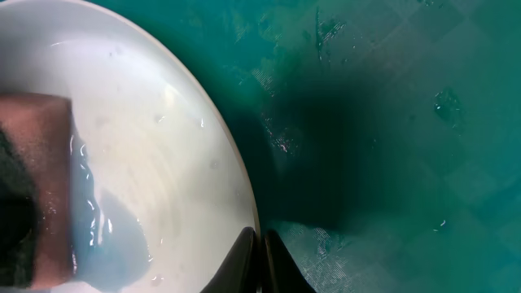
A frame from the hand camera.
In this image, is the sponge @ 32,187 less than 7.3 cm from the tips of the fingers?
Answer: no
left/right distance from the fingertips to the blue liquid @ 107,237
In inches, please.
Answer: Something like 3.0 in left.
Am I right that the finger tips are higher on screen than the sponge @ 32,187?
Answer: No.
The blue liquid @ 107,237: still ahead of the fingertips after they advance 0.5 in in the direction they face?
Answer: yes
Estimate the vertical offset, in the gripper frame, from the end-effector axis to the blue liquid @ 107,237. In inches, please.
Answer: Move the gripper 1.0 in down.
